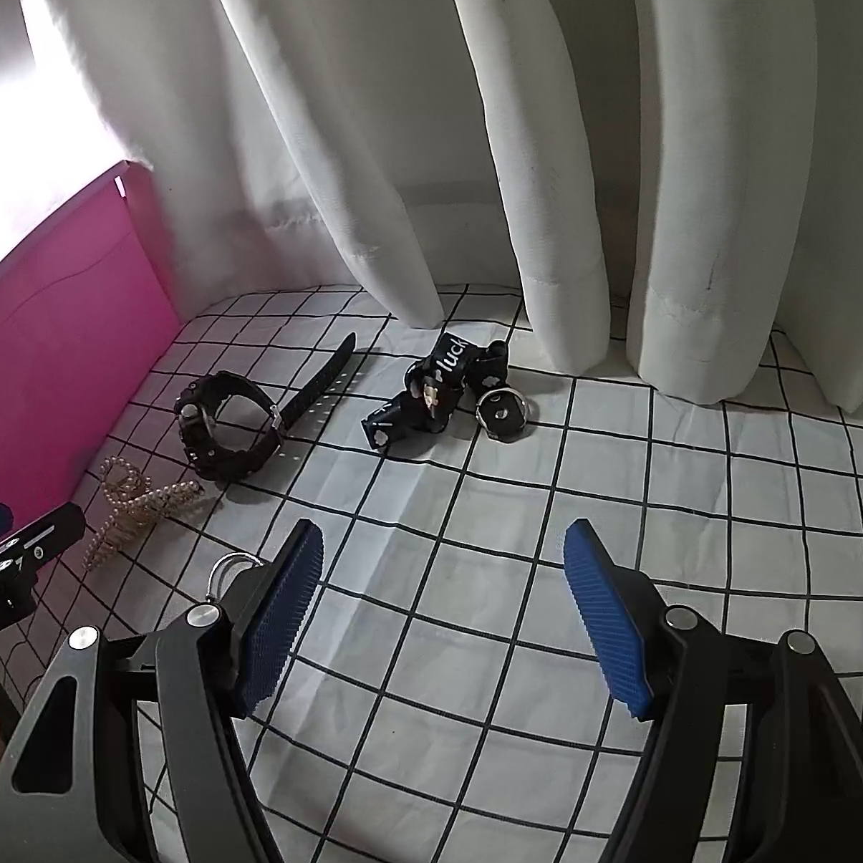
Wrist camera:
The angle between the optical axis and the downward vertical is 39 degrees.
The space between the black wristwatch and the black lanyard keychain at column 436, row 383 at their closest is 1.5 inches.
